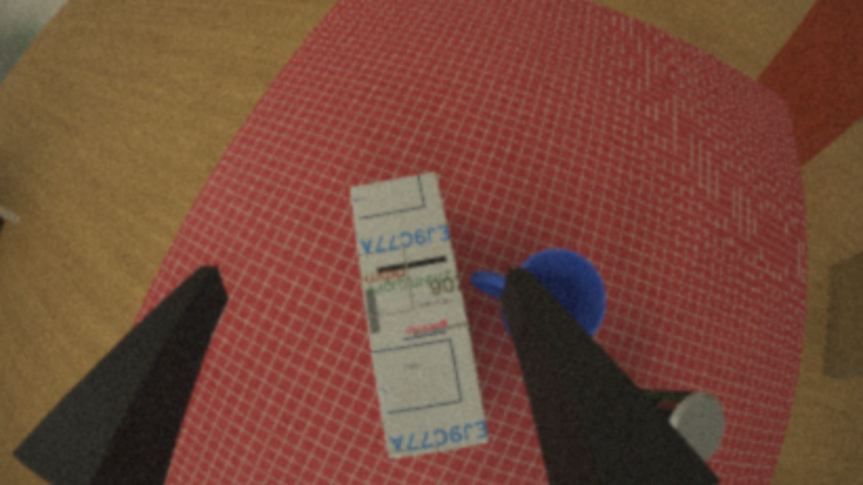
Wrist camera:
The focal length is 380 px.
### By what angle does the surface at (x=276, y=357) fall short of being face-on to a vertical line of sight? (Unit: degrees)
0

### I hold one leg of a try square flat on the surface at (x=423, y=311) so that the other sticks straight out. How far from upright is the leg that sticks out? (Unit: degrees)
0

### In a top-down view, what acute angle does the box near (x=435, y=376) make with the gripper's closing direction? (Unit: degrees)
81

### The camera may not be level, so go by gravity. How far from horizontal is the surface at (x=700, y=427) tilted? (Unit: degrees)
0

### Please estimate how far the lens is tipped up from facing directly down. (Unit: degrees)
17

